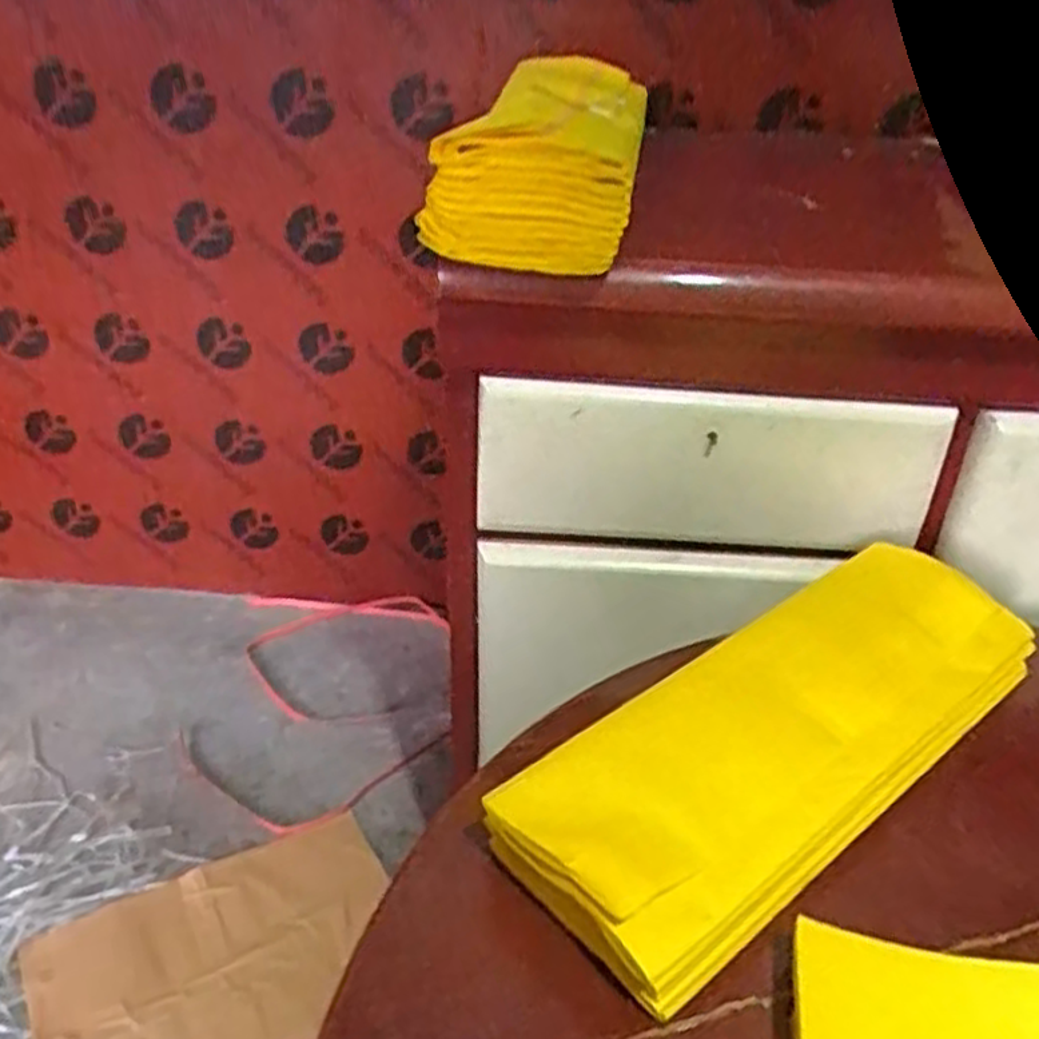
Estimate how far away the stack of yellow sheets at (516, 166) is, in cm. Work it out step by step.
Opposite edges: (428, 156), (639, 156)
Real size ≈ 15.4 cm
Apparent size = 639 − 428 = 211 px
Focal length ≈ 920 px
Distance = focal length × real size / apparent size = 920 × 15.4 / 211 = 67.1 cm
